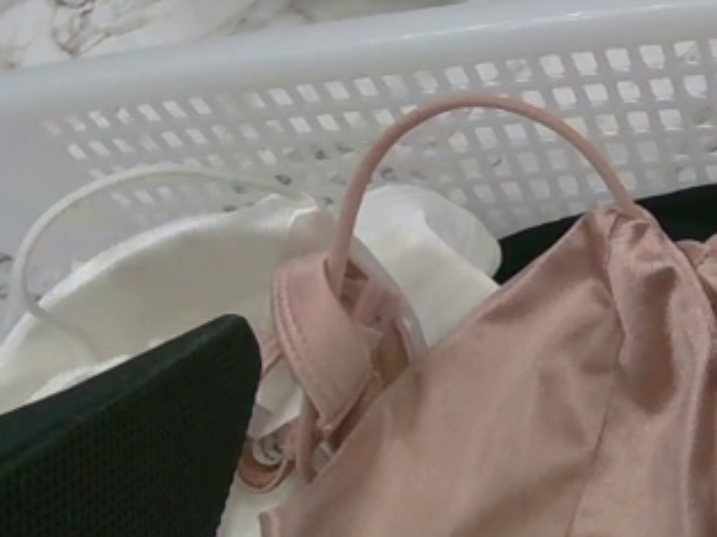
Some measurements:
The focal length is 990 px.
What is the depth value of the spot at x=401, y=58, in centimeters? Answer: about 30.8 cm
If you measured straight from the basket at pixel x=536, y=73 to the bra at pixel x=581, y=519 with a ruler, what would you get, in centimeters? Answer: about 13.8 cm
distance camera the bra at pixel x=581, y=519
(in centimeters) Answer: about 22.4 cm
